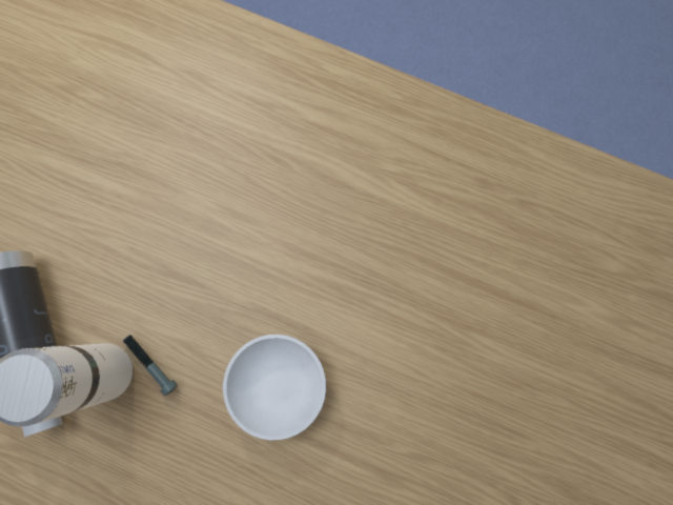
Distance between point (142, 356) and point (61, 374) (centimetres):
11.8 centimeters
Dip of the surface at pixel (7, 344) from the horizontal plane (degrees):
6 deg
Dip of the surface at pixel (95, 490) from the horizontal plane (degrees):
0 deg
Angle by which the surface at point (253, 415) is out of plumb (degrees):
40 deg
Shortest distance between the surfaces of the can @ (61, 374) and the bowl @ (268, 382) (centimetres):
9.1 centimeters
